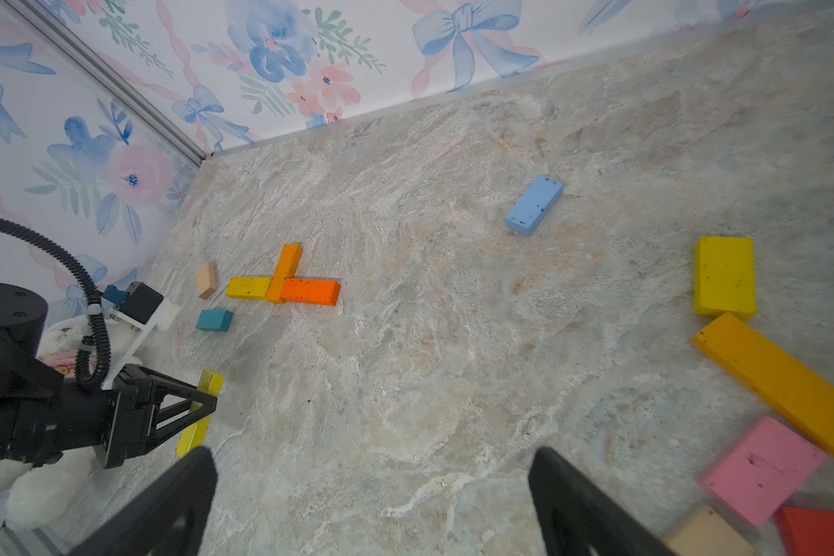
- Which of the pink wooden brick at x=759, y=490 and the squat yellow wooden brick at x=724, y=257 is closer to the fingertips?
- The pink wooden brick
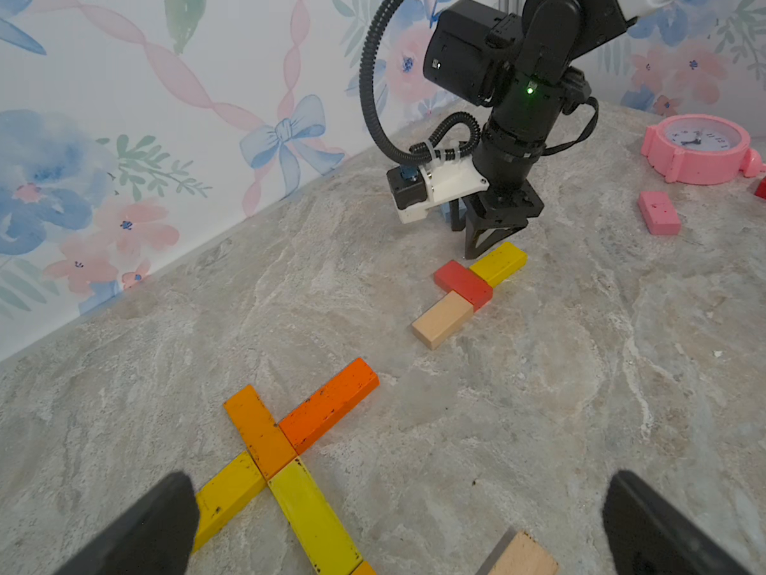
- Which of the yellow block at x=320, y=531 and the bare wooden rectangular block at x=452, y=311 is closer to the fingertips?
- The yellow block
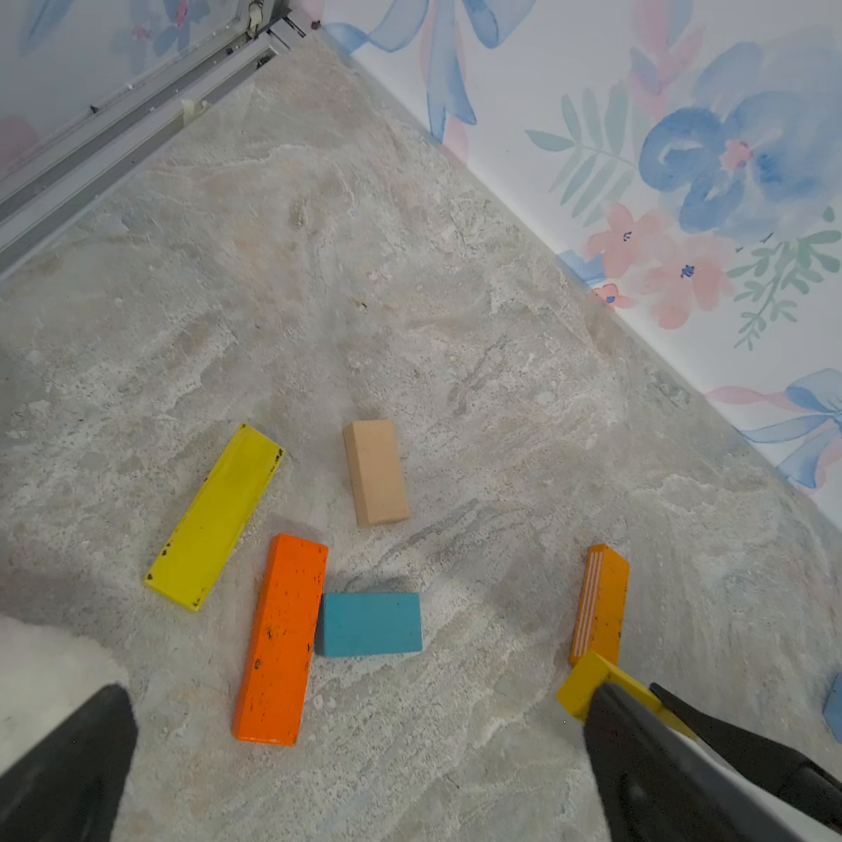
- Which of the yellow block at x=182, y=576 and the bare wood block at x=370, y=437 is closer to the fingertips?
- The yellow block
